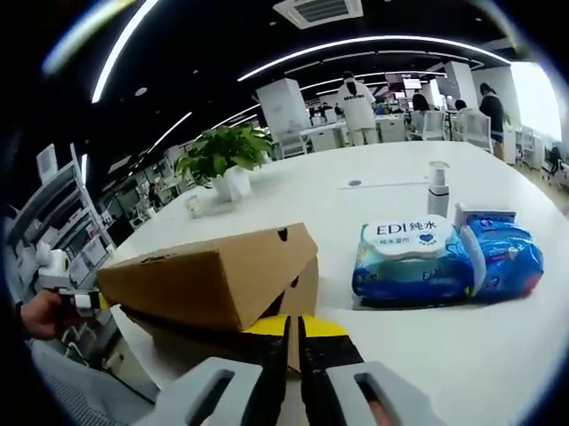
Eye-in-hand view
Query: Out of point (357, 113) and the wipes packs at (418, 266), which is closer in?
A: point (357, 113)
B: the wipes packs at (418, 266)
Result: B
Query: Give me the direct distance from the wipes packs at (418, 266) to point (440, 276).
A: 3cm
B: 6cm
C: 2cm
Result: A
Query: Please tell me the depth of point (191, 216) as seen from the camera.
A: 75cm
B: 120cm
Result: A
